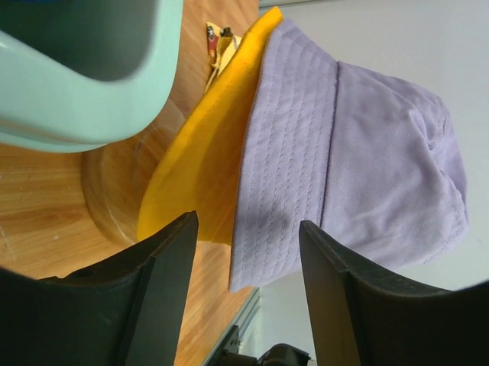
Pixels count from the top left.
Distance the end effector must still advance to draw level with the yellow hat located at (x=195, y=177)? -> 1.2 in
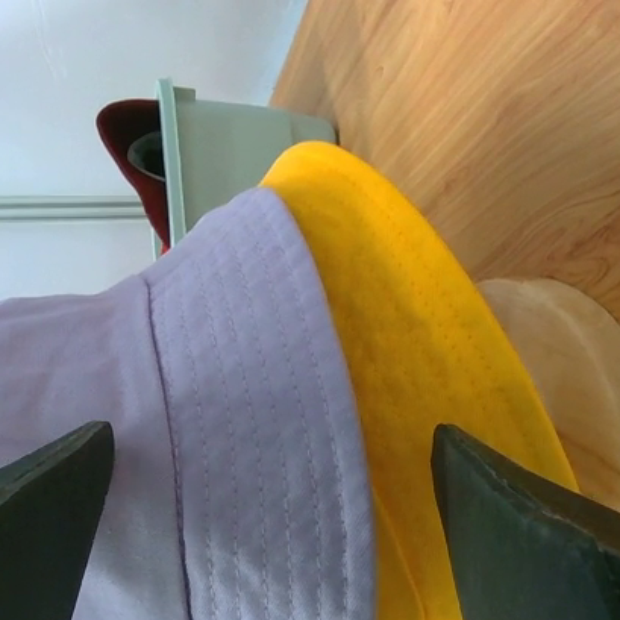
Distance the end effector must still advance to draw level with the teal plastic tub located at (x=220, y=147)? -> 13.0 in
